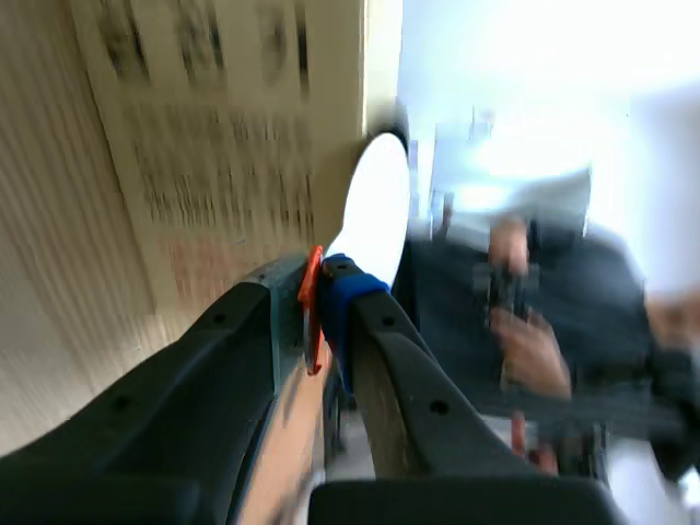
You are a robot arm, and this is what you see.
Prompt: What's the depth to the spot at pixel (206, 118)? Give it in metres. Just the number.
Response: 0.15

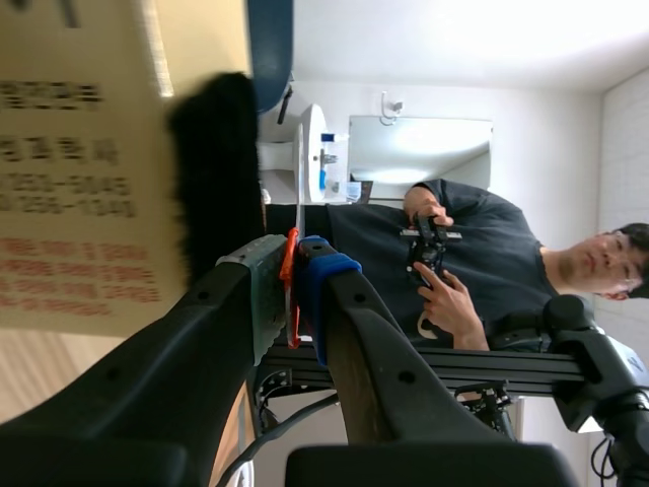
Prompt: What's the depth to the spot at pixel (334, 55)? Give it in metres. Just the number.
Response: 2.21

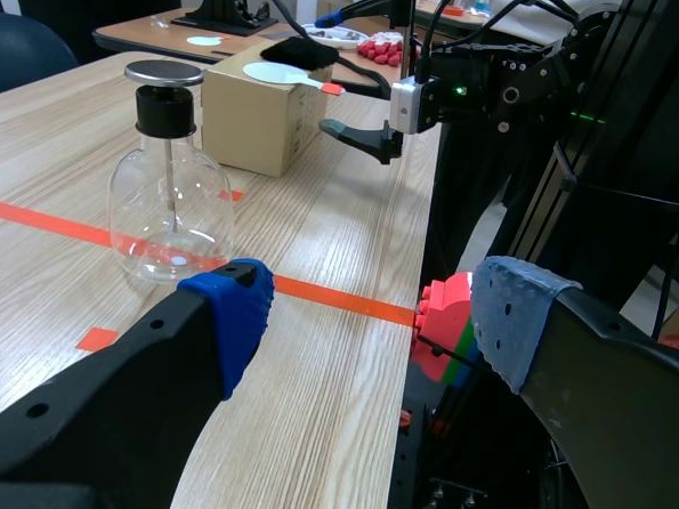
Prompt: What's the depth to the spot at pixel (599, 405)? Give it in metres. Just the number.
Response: 0.09

